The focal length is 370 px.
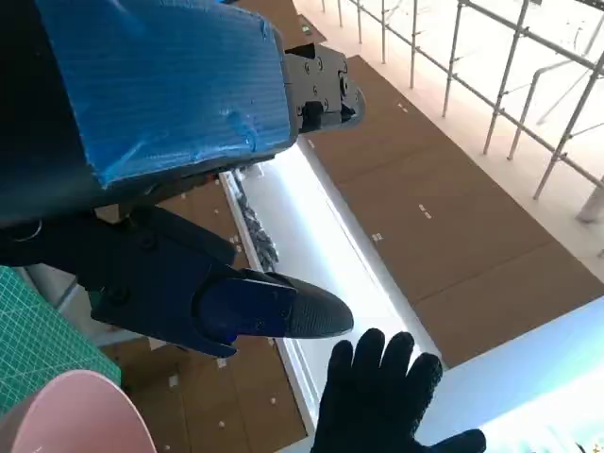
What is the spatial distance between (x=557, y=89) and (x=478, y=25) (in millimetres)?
779

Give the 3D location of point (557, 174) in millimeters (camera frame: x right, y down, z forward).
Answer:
(1792, -382, 2562)

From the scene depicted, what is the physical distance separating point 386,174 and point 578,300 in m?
1.277

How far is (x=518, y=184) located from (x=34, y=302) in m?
2.865

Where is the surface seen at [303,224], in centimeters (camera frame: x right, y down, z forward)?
(1.9, -3.6, 287.8)

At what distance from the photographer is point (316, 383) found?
82.33 inches

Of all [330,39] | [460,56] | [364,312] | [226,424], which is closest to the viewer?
[226,424]

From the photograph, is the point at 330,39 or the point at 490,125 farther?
the point at 330,39

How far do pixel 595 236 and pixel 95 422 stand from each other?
2776mm

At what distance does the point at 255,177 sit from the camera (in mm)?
3327

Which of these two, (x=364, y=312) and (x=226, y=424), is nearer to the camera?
(x=226, y=424)

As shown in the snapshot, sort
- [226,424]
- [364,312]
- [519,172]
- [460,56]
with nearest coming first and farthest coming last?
1. [226,424]
2. [364,312]
3. [519,172]
4. [460,56]

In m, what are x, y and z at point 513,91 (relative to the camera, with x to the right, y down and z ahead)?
(1.556, -1.007, 2.680)

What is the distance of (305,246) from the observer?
274.9cm

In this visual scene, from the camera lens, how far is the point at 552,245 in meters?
1.944

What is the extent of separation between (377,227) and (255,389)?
1.139m

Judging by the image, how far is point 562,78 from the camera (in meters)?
2.548

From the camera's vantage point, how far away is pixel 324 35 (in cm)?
433.8

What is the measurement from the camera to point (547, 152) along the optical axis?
263.1 centimetres

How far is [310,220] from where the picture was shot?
2.873 m

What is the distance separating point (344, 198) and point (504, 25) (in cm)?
161.5

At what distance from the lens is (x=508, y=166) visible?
269.5 cm

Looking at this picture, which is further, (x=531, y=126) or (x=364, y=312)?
(x=531, y=126)
